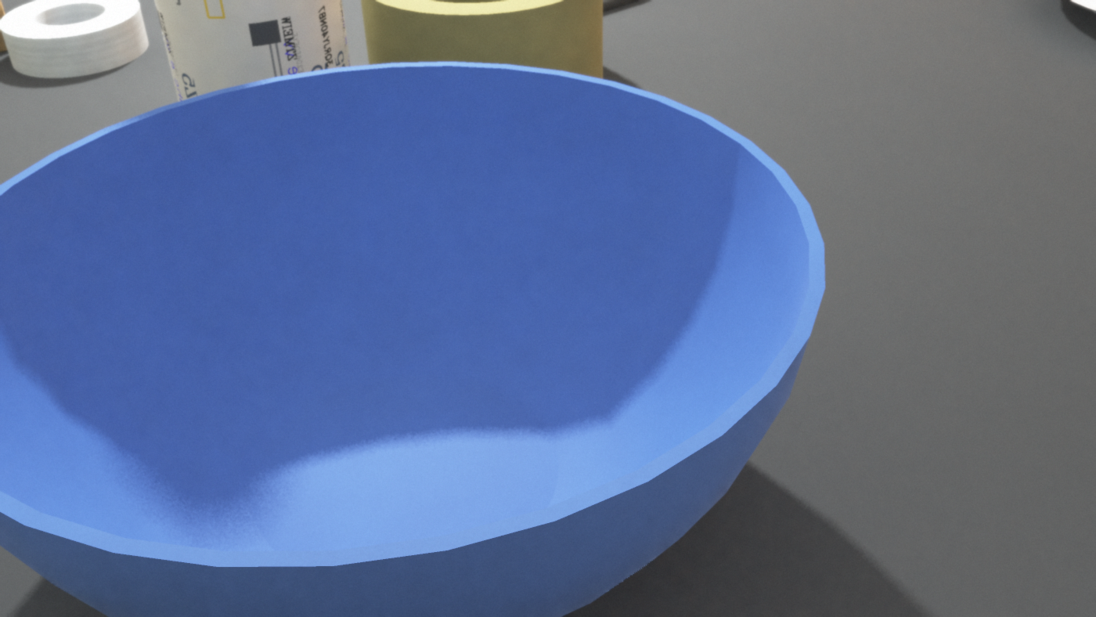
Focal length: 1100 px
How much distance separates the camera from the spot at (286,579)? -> 0.159 meters
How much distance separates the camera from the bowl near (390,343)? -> 0.312 meters
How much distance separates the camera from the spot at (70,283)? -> 0.271 meters
